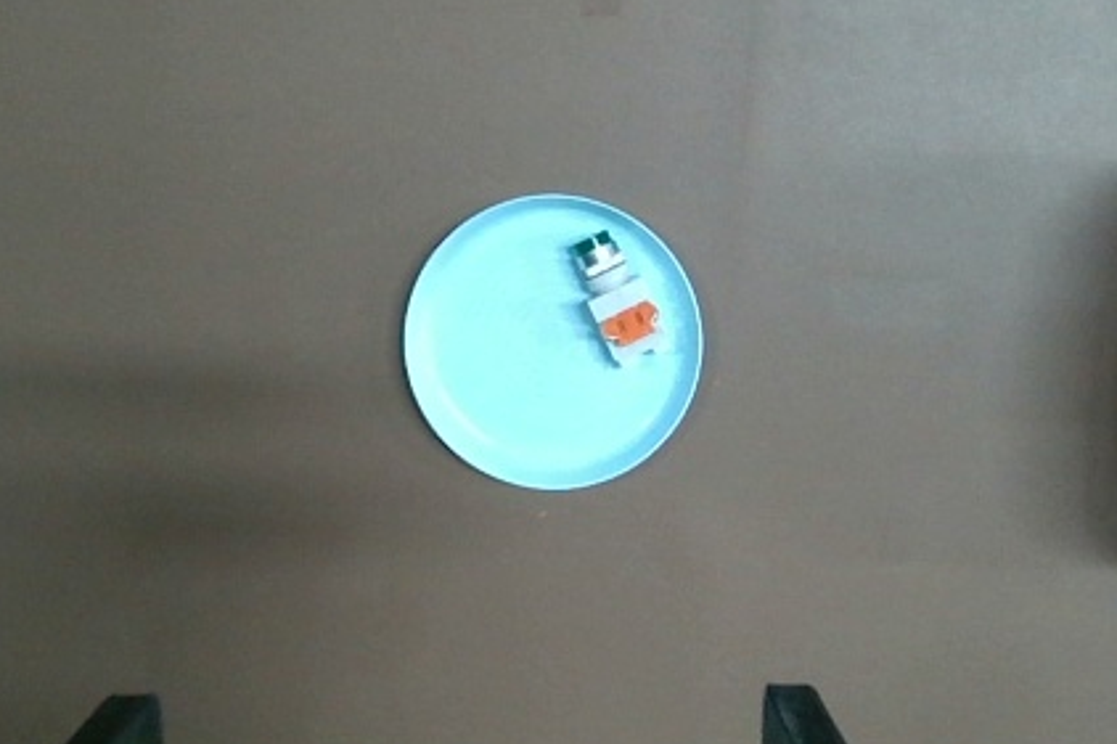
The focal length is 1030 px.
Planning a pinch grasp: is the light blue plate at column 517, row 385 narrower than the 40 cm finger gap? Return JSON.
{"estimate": true}

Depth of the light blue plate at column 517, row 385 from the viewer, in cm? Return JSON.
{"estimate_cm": 64.7}

